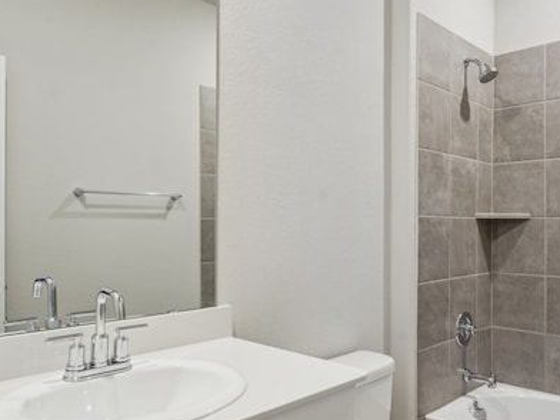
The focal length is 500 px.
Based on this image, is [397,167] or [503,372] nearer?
[397,167]

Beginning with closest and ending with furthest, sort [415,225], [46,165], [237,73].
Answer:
[46,165] < [237,73] < [415,225]

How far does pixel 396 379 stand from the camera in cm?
202

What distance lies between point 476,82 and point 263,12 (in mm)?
1300

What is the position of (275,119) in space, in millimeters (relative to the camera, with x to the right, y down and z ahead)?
(-13, -288, 1602)

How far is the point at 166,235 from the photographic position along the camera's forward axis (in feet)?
4.53

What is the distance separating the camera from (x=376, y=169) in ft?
6.61

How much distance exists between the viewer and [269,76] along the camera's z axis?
1592 mm

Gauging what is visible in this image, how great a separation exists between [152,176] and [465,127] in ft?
5.18

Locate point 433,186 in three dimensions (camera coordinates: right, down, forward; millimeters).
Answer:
(664, -101, 2103)

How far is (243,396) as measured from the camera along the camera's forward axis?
3.09 ft

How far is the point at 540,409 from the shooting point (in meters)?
2.20

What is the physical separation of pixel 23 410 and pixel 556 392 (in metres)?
2.27

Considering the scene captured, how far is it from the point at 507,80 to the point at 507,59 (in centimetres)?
11

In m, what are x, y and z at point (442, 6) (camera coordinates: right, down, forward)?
(0.72, -0.90, 2.20)

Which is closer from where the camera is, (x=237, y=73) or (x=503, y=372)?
(x=237, y=73)

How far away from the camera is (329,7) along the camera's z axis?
1810 millimetres

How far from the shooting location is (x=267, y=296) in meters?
1.58

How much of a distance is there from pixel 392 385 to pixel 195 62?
1351 mm

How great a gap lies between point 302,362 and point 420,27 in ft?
5.02

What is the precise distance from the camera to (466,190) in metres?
2.33

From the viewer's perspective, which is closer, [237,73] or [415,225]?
[237,73]

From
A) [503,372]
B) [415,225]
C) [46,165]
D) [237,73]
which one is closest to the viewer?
[46,165]
